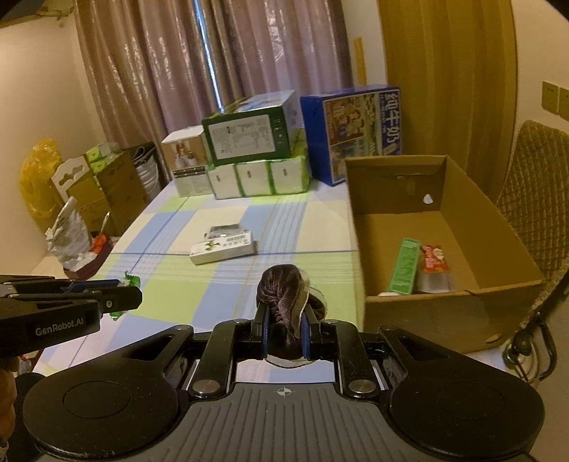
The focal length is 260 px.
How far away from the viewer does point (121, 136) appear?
1.684 m

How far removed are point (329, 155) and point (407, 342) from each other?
0.590 m

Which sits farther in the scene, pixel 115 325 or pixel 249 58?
pixel 249 58

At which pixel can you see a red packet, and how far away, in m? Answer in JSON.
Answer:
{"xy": [433, 257], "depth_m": 0.355}

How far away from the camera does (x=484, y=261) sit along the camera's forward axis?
0.329 m

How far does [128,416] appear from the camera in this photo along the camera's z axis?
4.1 centimetres

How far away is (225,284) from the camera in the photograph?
1.512ft

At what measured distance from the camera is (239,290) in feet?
1.459

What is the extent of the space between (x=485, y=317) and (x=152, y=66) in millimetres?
1967

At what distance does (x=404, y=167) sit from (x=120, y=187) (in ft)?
4.605

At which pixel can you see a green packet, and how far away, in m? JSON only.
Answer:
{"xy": [403, 267], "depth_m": 0.340}

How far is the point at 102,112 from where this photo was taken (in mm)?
1503

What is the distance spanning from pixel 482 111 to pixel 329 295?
81.9 centimetres

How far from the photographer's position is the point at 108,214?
3.821 ft

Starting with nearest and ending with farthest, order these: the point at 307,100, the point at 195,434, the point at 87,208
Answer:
the point at 195,434 < the point at 307,100 < the point at 87,208

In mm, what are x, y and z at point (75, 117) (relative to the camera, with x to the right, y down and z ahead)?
(-1587, -989, 1386)

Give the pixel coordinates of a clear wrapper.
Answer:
(434, 282)

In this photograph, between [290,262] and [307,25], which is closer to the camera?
[290,262]

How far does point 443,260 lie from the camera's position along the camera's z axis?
0.350 meters

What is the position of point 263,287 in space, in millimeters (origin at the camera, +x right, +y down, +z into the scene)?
(-11, 22, 145)
